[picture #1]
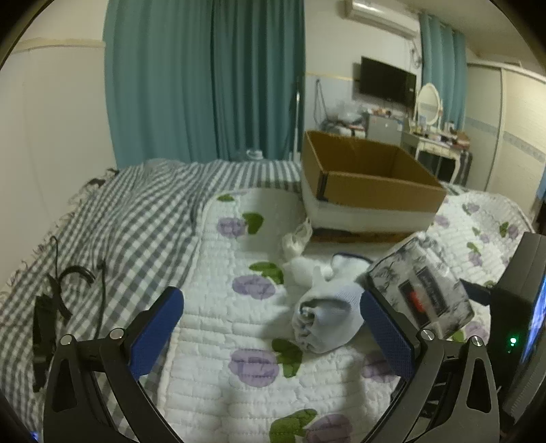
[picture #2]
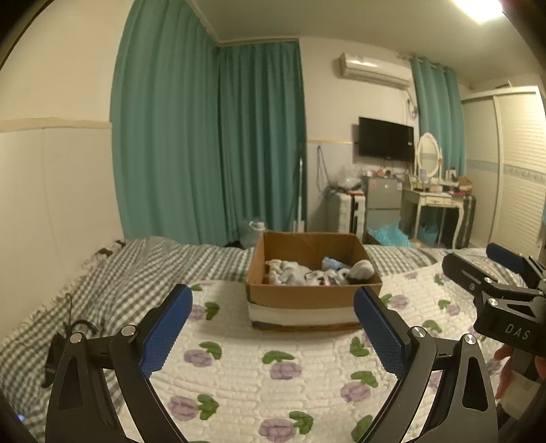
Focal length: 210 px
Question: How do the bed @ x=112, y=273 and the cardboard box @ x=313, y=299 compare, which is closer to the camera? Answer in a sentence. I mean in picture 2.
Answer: The cardboard box is the nearer one.

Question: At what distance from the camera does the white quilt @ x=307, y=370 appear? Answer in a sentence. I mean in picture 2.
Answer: The depth is 0.274 m.

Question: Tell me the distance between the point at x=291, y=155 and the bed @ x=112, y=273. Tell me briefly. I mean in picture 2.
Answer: approx 2.053 m

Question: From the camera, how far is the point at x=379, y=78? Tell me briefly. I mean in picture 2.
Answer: Roughly 1.680 m.

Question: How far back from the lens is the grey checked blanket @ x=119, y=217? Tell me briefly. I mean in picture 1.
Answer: Approximately 0.254 m.

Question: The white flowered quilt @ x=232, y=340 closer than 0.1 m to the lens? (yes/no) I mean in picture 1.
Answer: no

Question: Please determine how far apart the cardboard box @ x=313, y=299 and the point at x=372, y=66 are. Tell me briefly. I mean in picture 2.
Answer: Looks like 2.489 m.

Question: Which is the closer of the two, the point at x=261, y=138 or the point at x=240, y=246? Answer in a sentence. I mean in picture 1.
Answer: The point at x=240, y=246 is closer.

